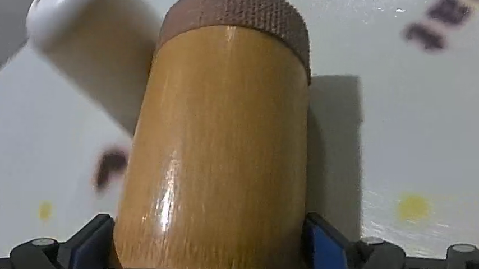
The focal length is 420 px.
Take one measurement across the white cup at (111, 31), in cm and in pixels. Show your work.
Actual span ~ 5.5 cm
Edges: (69, 79), (141, 0)
Apparent span = sqrt((141 - 69)**2 + (79 - 0)**2) = 107 px
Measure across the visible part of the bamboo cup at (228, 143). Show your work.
Actual span ~ 6.0 cm
Edges: (134, 134), (307, 151)
Apparent span = sqrt((307 - 134)**2 + (151 - 134)**2) = 174 px
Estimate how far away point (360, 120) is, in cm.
18.8
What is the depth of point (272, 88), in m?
0.141
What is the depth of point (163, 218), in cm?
11.9
